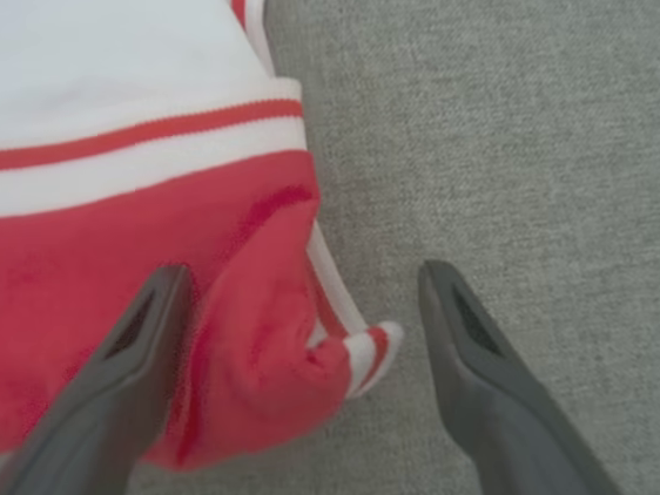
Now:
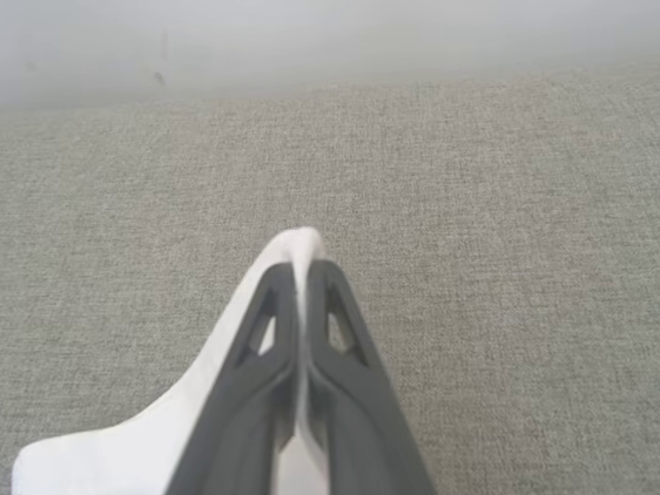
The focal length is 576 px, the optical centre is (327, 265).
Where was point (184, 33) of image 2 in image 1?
out of view
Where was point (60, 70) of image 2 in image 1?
out of view
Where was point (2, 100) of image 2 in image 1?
out of view
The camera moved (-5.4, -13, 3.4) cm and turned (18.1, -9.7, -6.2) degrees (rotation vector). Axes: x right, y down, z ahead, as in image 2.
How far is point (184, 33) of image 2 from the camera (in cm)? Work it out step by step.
In image 1: out of view, so can't triangulate
Depth by eye ≈ 38.2 cm
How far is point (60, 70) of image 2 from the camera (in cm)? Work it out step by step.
In image 1: out of view, so can't triangulate
Depth by eye ≈ 41.0 cm
